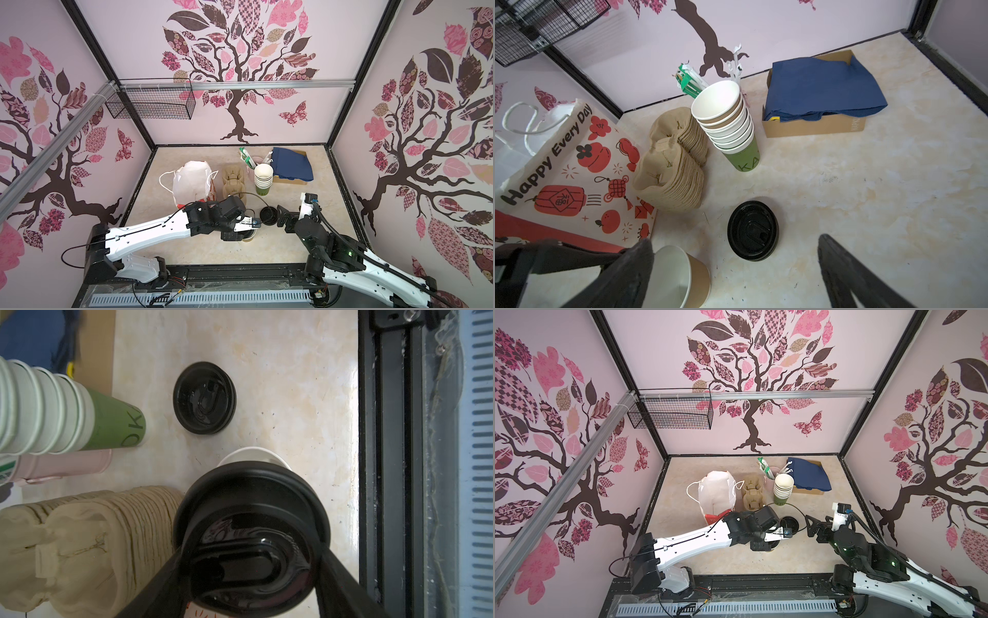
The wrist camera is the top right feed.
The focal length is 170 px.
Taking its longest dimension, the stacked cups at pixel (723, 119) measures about 18.0 cm.
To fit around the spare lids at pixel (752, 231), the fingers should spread 9.3 cm.
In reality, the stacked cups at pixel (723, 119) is 8.3 cm wide.
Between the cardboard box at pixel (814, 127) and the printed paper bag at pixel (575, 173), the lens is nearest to the printed paper bag.
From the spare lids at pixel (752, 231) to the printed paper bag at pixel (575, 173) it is 32.3 cm.
